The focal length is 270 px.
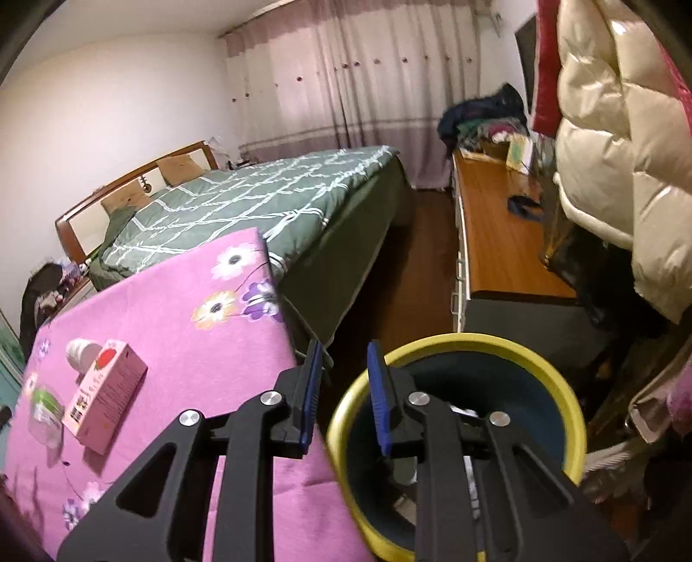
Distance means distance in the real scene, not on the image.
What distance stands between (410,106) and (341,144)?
0.89 m

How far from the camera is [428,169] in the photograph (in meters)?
2.48

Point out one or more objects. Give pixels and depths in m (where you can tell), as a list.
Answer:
- wooden desk (497, 242): 0.617 m
- cream puffy jacket (627, 151)
- yellow-rimmed bin (454, 344): 0.257 m
- carton (104, 389)

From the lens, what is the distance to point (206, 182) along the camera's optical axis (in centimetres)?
212.0

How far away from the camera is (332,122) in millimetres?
2569

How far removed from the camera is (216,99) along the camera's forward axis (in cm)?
246.0

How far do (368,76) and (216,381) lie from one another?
116.97 inches

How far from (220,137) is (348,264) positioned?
286.4 centimetres

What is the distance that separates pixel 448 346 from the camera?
0.26 metres

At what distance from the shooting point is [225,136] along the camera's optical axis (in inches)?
108.98

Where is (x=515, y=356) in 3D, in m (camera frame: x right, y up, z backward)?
(0.179, -0.076, -0.226)

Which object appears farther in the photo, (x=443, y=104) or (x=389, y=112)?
(x=389, y=112)

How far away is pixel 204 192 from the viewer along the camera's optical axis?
1949mm

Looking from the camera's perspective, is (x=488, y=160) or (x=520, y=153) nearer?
(x=520, y=153)

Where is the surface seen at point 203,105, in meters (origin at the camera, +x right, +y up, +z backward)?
(-1.679, 2.130, -2.328)

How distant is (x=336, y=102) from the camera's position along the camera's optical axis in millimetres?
2416

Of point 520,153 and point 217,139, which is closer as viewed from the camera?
point 520,153

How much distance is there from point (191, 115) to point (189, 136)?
0.27 m
